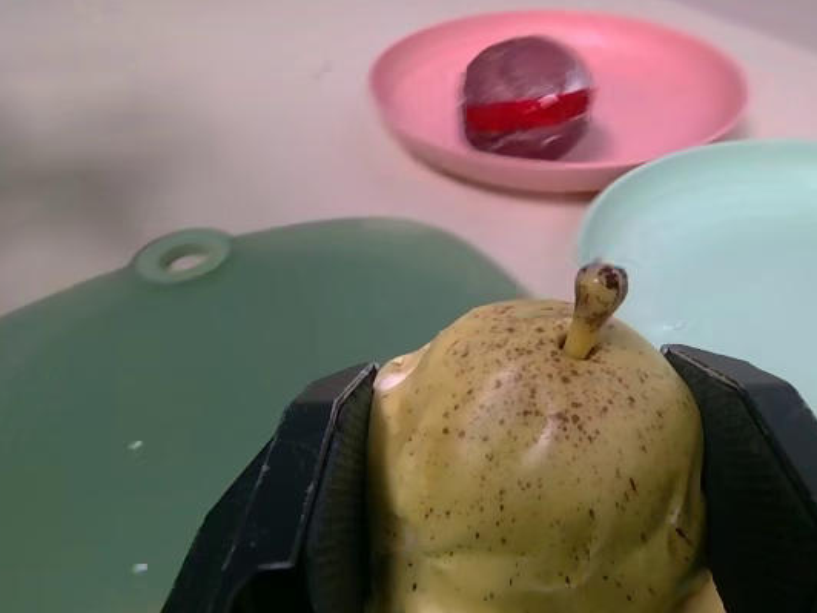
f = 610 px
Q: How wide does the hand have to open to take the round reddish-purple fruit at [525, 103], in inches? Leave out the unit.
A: 2.3
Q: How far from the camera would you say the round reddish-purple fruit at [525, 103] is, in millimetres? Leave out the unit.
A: 262
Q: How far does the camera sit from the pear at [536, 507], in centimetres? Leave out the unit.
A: 6.9
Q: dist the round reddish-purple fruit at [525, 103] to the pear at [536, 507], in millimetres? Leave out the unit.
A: 229
